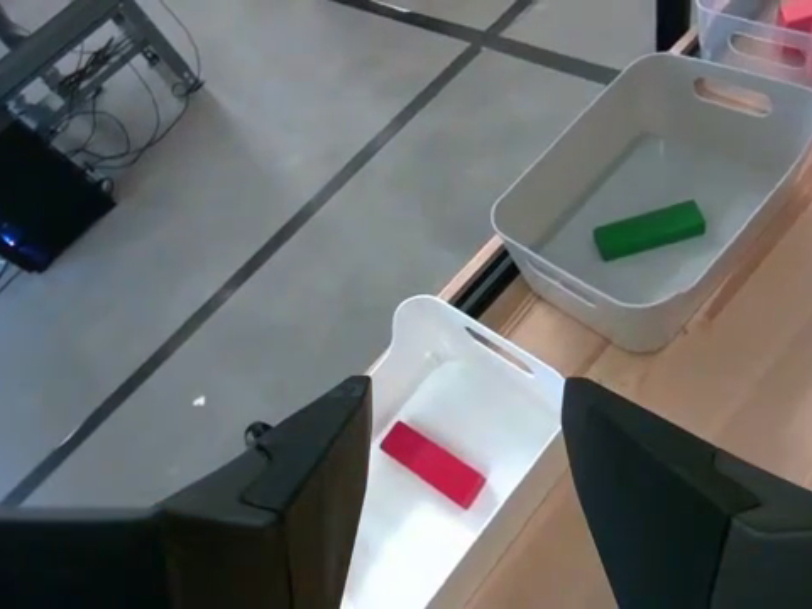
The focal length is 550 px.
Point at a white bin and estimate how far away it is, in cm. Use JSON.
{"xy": [662, 146], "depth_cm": 45.3}
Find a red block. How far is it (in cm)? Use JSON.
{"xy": [410, 447], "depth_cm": 38.9}
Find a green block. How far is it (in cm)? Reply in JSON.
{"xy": [669, 225], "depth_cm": 40.3}
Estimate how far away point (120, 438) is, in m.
1.729
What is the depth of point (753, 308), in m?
0.364
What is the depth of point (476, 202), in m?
1.677
